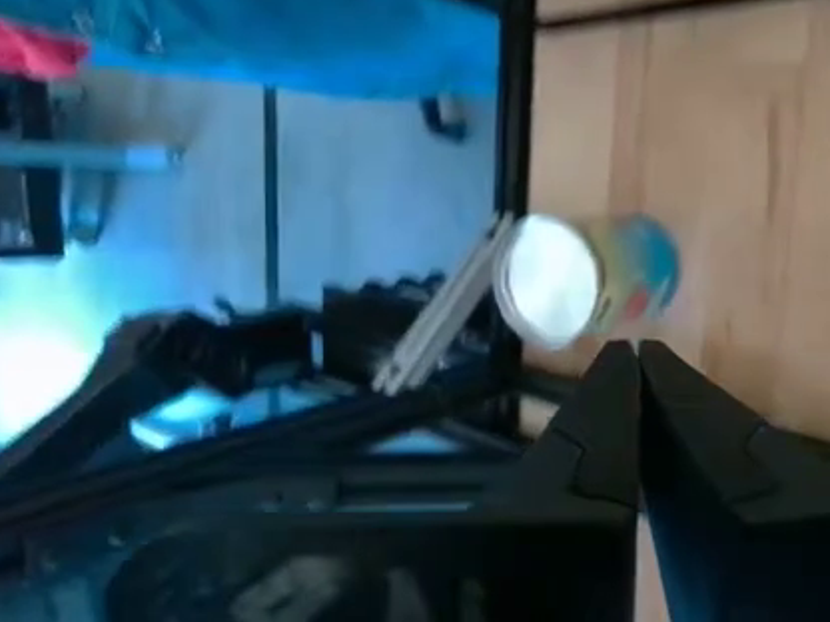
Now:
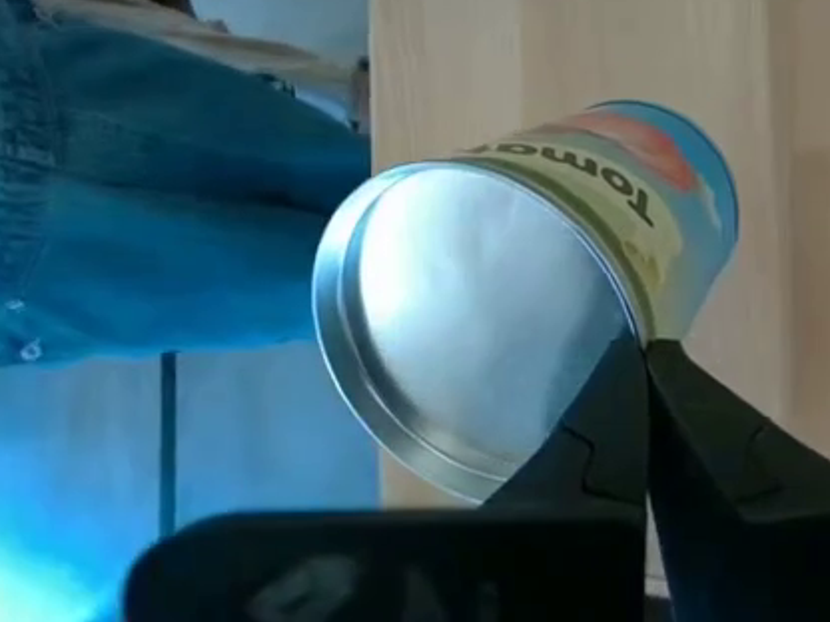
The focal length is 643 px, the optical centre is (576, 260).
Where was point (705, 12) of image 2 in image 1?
out of view
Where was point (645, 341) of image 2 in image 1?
on the gripper
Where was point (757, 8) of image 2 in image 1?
out of view
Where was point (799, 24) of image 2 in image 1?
out of view
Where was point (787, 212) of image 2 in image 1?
out of view
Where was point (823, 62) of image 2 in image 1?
out of view
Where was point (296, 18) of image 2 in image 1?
out of view
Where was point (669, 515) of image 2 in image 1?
on the gripper
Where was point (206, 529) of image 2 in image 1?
on the gripper
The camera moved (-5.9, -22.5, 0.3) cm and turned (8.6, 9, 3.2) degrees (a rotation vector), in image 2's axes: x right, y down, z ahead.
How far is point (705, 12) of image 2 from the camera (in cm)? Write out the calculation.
In image 1: out of view, so can't triangulate
Depth by eye ≈ 24.7 cm
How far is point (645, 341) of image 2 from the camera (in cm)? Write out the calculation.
In image 1: it moves with the camera, so can't triangulate
Depth by eye ≈ 10.3 cm
